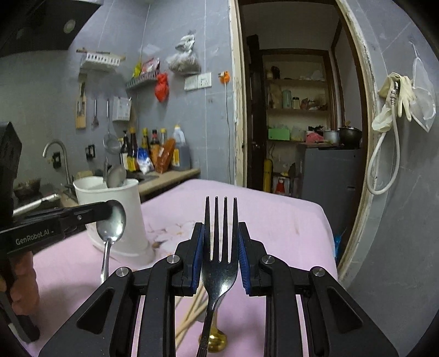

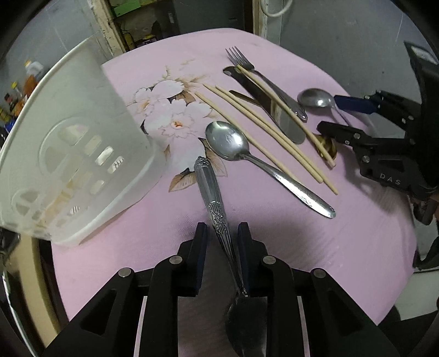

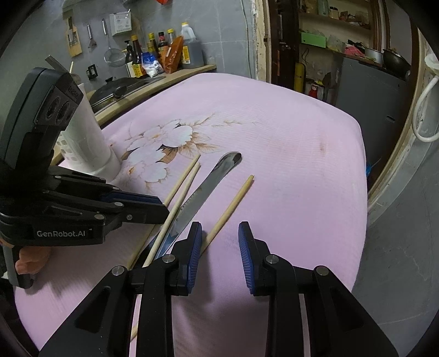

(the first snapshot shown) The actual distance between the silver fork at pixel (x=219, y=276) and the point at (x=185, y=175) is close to 76.9 centimeters.
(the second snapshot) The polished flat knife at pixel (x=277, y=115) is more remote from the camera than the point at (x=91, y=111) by 9.9 centimeters.
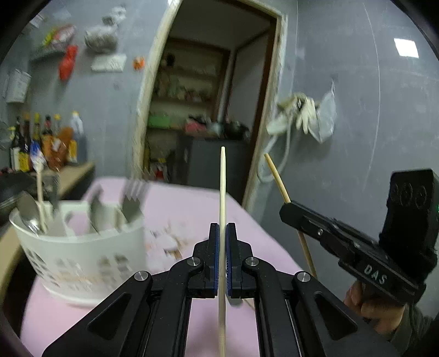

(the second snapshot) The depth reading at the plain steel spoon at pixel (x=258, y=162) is 14.7 centimeters.
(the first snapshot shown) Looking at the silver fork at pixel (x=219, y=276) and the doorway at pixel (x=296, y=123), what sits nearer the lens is the silver fork.
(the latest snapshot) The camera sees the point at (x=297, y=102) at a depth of 77.2 centimeters.
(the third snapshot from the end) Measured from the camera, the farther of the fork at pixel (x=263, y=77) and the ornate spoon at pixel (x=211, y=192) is the fork.
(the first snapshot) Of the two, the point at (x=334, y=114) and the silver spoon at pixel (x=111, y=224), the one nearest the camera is the silver spoon at pixel (x=111, y=224).
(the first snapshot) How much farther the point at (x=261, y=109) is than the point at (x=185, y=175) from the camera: 72.6 centimeters.
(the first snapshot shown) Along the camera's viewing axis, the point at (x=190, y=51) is 72.4 centimeters out.
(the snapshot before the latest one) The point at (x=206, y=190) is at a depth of 16.4 centimeters.
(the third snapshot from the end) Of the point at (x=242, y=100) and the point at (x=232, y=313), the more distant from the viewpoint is the point at (x=242, y=100).
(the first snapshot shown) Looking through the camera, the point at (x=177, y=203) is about 46.4 centimeters away.
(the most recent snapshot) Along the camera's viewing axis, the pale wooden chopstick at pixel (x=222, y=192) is 14.8 centimeters out.
